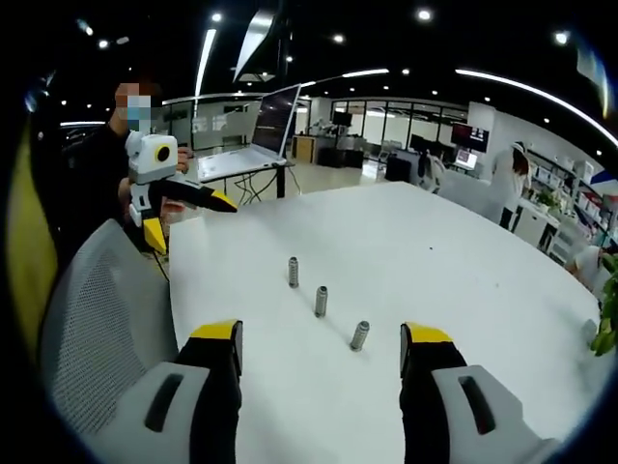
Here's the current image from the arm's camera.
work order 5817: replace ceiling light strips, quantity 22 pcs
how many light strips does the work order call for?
it calls for 22 pcs.
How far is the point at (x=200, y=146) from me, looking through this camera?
4.670 metres
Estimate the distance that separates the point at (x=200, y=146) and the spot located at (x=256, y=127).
5.364 metres
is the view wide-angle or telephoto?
wide-angle
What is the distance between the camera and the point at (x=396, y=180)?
4.296 metres
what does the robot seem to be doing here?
picking up small metal cylinders
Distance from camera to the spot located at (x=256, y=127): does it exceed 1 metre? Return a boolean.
false
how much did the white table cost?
can't tell from the photo
